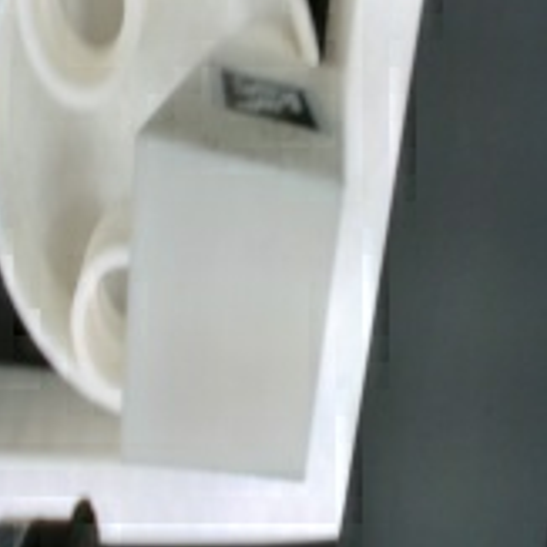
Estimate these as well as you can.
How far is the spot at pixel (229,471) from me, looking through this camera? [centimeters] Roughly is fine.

Estimated at 10 cm.

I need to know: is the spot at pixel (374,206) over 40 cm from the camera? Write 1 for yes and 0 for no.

0

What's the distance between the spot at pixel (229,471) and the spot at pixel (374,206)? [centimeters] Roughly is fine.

About 9 cm, straight-line.

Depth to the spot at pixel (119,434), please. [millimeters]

Its depth is about 185 mm.

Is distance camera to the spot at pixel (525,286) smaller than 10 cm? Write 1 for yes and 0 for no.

0

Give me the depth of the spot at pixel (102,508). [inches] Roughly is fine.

Maybe 7 in.

